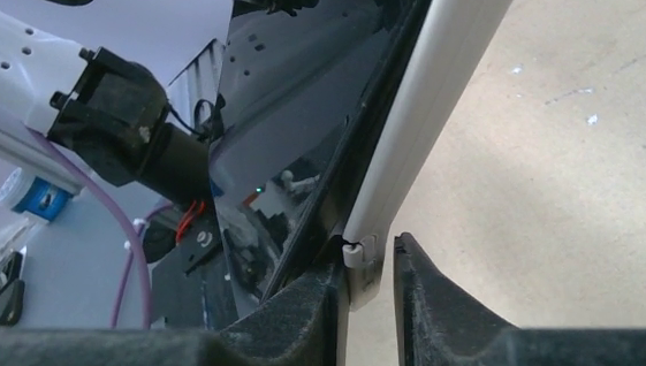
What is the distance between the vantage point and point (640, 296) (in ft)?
0.64

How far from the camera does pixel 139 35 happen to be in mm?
701

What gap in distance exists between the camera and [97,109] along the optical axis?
0.40m

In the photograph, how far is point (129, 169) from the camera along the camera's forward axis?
42.6cm

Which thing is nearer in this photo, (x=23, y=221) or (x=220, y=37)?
(x=220, y=37)

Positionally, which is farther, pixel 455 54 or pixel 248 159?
pixel 248 159

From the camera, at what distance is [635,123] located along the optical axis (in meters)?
0.24

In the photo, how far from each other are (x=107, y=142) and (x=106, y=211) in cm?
27.9

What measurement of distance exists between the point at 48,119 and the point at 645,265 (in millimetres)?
400

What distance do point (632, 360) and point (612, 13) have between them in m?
0.31

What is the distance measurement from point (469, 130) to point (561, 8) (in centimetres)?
10.1

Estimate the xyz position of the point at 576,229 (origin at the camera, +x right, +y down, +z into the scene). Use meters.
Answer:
(0.123, 0.023, 0.231)

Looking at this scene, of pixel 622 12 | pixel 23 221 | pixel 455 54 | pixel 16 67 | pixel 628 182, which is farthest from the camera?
pixel 23 221

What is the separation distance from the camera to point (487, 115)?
30.9 cm

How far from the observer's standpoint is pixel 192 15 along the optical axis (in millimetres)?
700

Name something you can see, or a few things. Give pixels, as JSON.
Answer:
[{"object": "phone", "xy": [317, 103]}]

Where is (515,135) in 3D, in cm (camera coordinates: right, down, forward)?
(11.3, -2.8, 28.5)

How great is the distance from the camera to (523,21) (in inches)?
12.97
